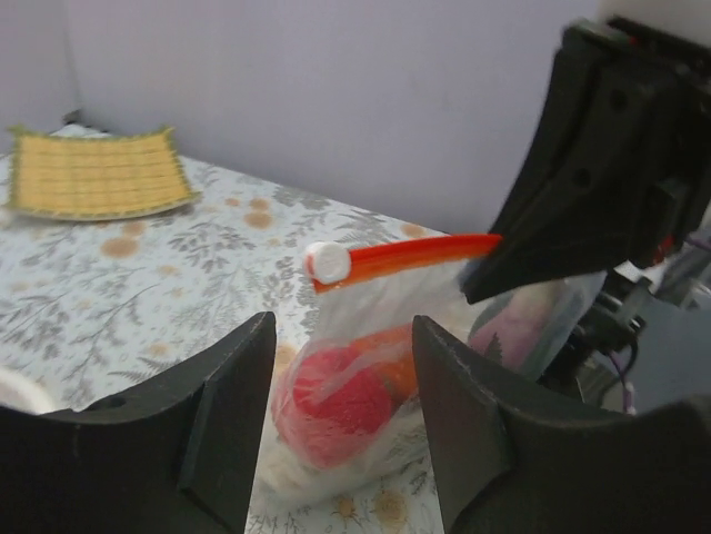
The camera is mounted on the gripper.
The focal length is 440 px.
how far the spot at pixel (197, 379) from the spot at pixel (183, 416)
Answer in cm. That's roughly 2.0 cm.
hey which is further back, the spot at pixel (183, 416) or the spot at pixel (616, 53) That's the spot at pixel (616, 53).
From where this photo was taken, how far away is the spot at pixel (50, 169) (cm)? It's roughly 58.2 cm from the lens.
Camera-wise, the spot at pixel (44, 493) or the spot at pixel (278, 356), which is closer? I'd say the spot at pixel (44, 493).
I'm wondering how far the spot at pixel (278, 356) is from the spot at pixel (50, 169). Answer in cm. 42.3 cm
